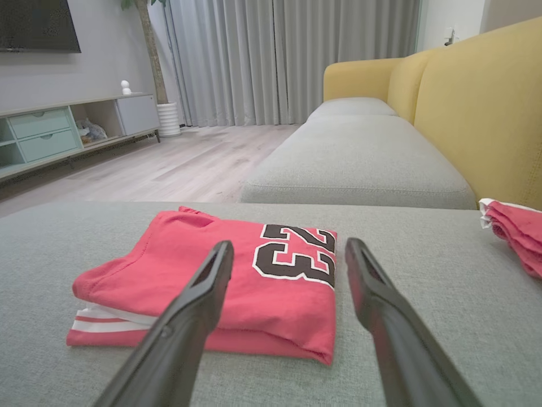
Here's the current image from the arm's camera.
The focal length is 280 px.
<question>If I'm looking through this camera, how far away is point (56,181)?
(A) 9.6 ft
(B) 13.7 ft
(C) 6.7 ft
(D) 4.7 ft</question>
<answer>(C)</answer>
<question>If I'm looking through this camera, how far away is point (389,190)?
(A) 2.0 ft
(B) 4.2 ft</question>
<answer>(A)</answer>
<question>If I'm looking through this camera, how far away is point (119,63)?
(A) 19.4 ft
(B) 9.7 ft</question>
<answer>(B)</answer>
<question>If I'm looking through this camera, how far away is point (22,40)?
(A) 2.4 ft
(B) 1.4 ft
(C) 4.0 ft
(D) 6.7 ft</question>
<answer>(D)</answer>
